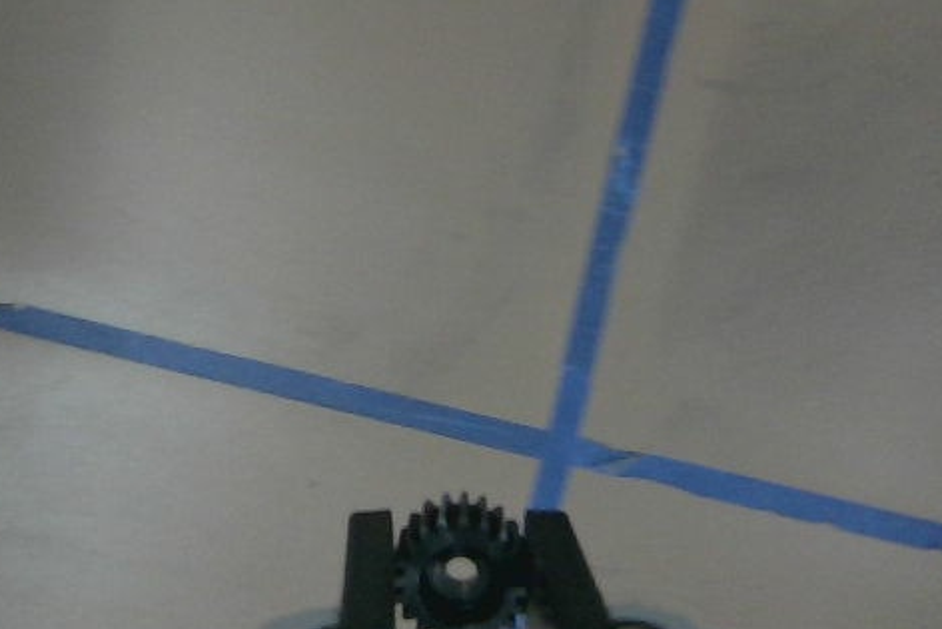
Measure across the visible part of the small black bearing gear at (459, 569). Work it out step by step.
Physical size ≈ 2.0 cm
Endpoints: (396, 569), (527, 569)
Size in pixels = 527 - 396 = 131 px
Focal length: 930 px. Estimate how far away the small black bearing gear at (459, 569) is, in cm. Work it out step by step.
Depth = focal length · physical size / size in pixels = 930 · 2.0 / 131 = 14.2 cm
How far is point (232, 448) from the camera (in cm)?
30.1
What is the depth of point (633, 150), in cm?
27.7
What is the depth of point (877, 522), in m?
0.291
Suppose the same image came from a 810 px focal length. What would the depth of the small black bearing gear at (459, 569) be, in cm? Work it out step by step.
Depth = focal length · physical size / size in pixels = 810 · 2.0 / 131 = 12.4 cm
